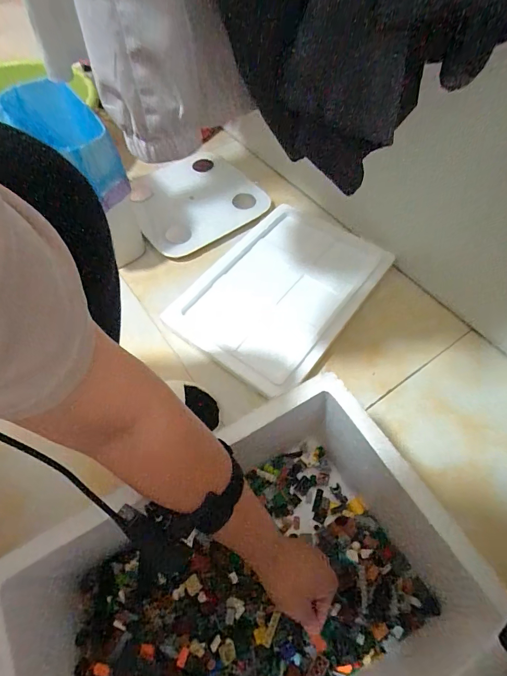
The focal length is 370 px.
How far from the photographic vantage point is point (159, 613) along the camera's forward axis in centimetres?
43.7

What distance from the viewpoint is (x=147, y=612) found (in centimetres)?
43.6

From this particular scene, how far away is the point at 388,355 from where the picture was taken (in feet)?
2.224

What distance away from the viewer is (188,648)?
0.415 m

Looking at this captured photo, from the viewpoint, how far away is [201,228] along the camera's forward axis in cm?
87.4

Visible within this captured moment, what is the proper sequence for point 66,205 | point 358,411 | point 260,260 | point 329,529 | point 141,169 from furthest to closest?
point 141,169 → point 260,260 → point 329,529 → point 358,411 → point 66,205

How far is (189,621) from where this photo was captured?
0.437 meters

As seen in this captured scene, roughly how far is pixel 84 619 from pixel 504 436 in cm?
62.0

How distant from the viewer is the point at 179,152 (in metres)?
0.282

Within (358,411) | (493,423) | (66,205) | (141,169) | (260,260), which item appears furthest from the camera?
(141,169)

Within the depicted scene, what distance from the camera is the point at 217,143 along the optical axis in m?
1.025

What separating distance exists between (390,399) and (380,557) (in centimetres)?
24.8

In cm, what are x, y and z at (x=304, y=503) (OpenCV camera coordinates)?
(7.2, 23.5, 53.2)

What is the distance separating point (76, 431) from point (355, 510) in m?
0.408

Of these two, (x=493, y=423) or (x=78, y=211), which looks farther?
(x=493, y=423)

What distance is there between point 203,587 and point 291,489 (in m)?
0.166

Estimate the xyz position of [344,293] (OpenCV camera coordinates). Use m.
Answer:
(0.175, -0.085, 0.718)

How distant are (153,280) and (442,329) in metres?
0.591

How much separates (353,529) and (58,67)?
829 millimetres

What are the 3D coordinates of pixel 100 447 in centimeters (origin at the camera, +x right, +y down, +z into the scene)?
(-11.1, 7.9, 27.1)

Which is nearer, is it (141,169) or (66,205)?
(66,205)

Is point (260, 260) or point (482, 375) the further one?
point (260, 260)

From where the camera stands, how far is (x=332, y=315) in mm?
691
